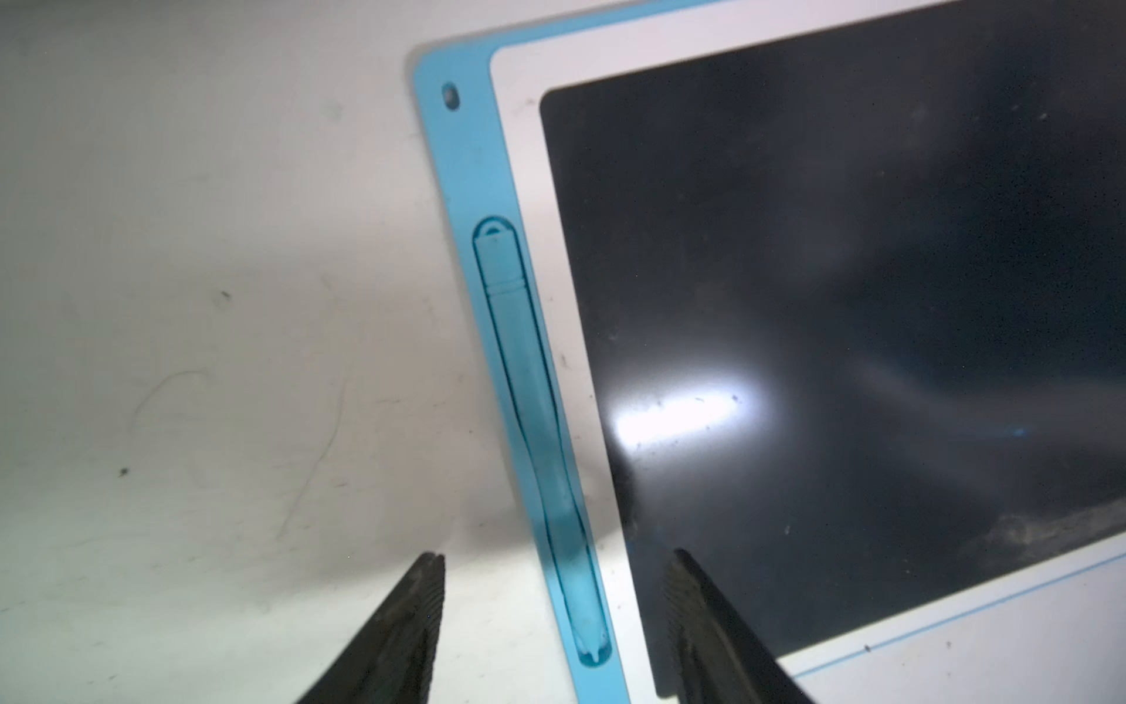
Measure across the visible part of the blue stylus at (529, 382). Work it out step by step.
Physical size ≈ 12.9 cm
Opposite edges: (489, 218), (600, 663)
Apparent size = √((600 − 489)² + (663 − 218)²) = 459 px
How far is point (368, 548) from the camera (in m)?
0.107
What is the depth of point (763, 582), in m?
0.126
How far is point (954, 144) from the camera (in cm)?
10.3
